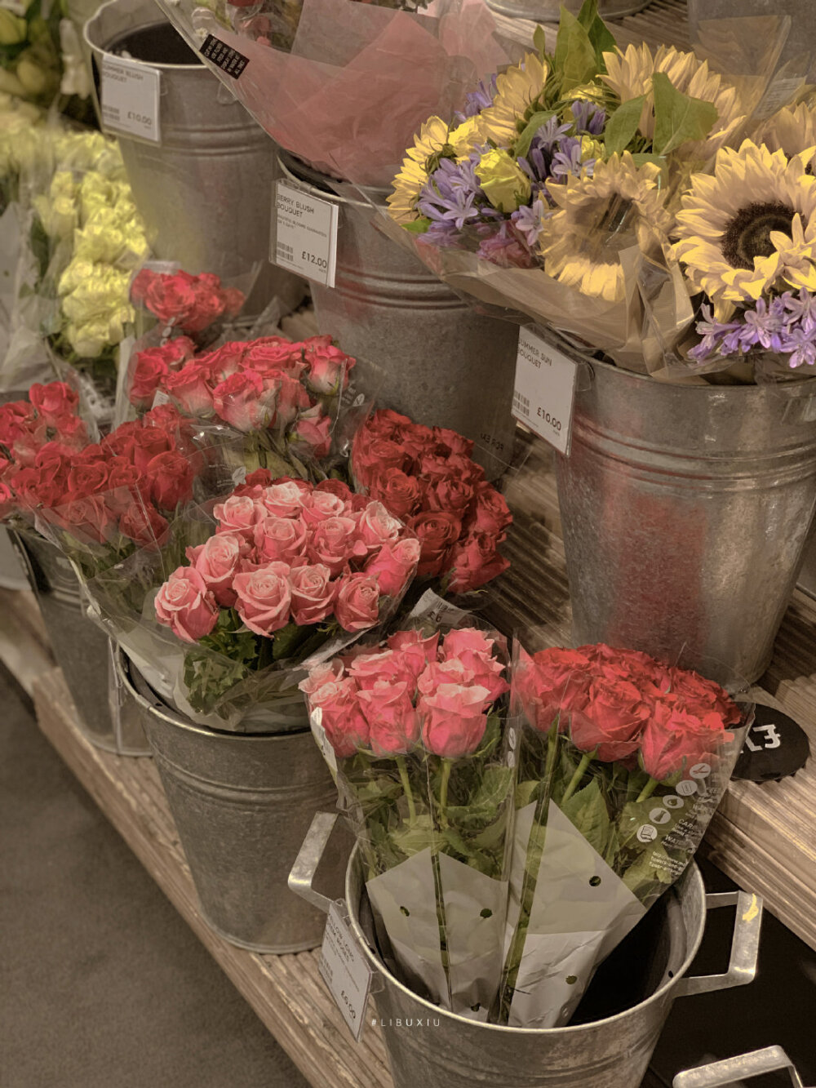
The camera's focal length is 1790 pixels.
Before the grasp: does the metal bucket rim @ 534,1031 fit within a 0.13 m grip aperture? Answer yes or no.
No
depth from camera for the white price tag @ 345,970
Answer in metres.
1.47 m
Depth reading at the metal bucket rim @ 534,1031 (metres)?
1.34 m
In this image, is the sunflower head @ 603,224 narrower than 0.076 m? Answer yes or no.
No
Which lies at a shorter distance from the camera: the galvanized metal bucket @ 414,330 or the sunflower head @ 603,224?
The sunflower head
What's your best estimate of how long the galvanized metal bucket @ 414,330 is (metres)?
0.37 m
